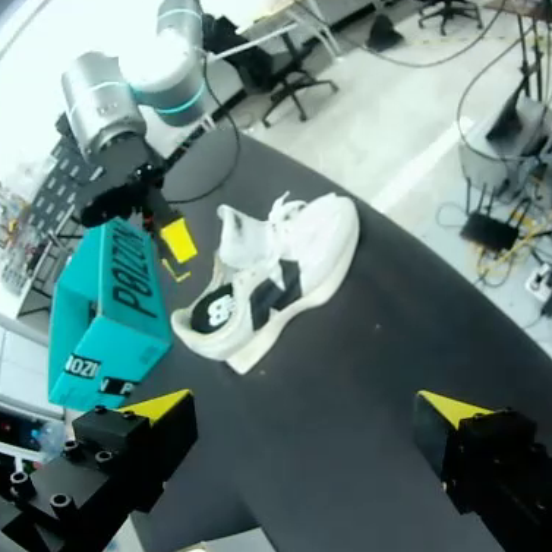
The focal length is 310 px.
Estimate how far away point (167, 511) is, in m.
0.366
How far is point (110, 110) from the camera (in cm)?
28.4
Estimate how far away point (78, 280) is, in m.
0.713
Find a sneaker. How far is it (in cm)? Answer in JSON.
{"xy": [281, 264], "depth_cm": 37.3}
